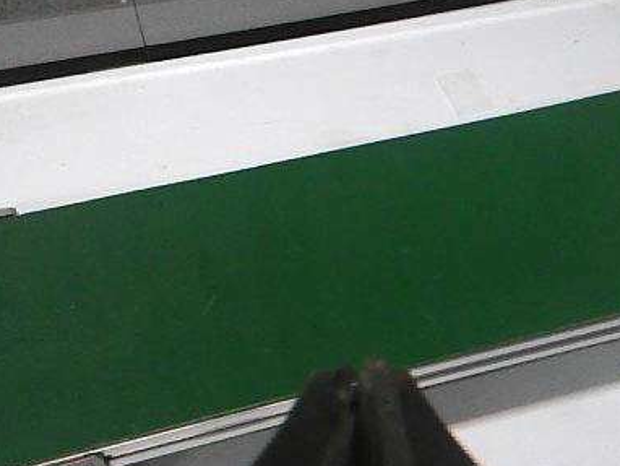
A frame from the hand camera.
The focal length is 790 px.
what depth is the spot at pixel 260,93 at 601 mm
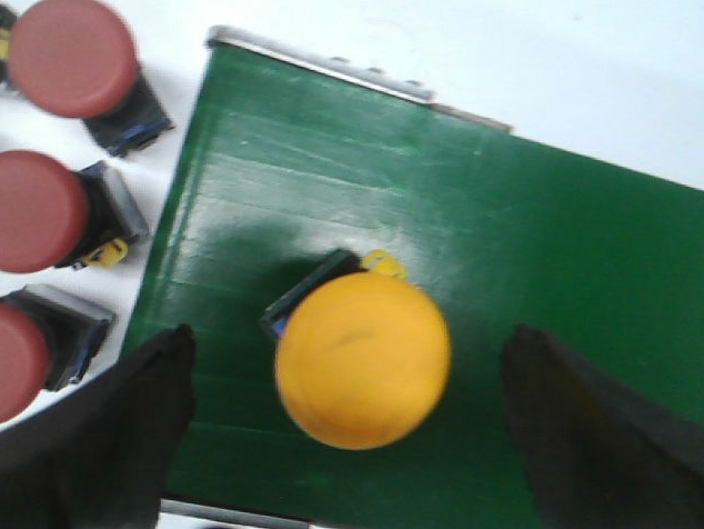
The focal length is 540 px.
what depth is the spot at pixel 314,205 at 188 mm
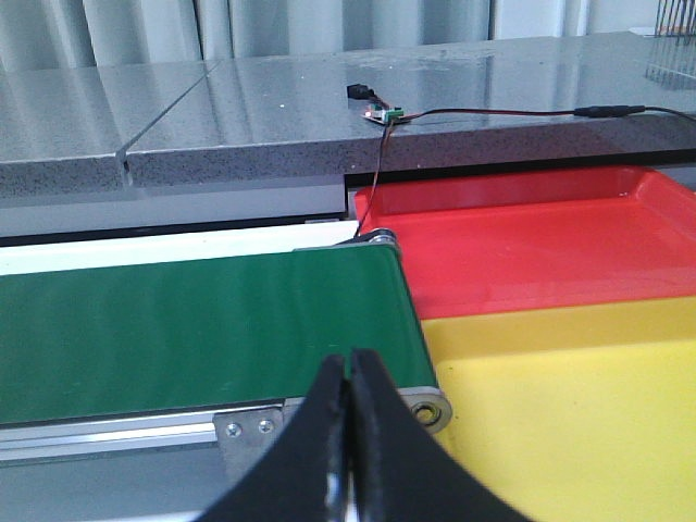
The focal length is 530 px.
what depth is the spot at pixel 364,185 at 586 mm
